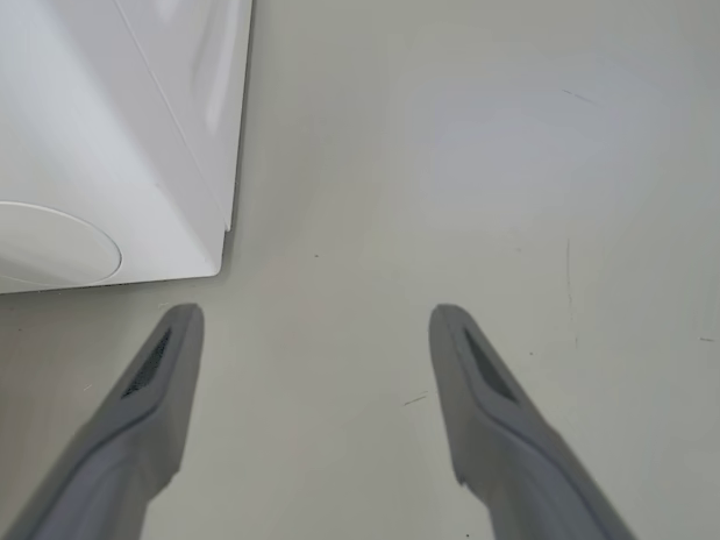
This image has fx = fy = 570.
Operator: Say which is nearer to the lens: the point at 244,448 or the point at 574,91.
Robot: The point at 244,448.
Operator: the camera and the point at 505,161 more than 0.9m apart? (yes/no)
Robot: No.
Operator: From the camera's point of view, is the point at 278,105 or the point at 478,213 farther away?
Robot: The point at 278,105.
Operator: which of the point at 397,108 and the point at 634,374 does the camera see from farther away
Robot: The point at 397,108.
Operator: Work out how far the point at 574,91 is from the point at 278,105. Give it in metres.
Robot: 0.241m.
